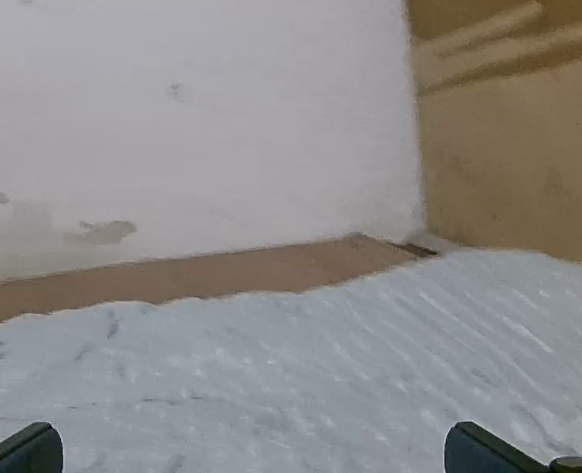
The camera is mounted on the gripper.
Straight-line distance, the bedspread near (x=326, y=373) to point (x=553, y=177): 66.8 centimeters.
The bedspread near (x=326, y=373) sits 39.8 centimeters from the camera.
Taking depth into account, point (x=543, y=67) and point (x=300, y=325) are 65.5 centimeters apart.
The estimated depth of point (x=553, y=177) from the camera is 89.4 centimeters.
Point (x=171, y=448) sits 30.3 centimeters from the camera.
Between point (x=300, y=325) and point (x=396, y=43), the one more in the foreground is point (x=300, y=325).
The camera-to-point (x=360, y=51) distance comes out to 144.0 centimeters.
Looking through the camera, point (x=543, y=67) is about 88.0 centimeters away.
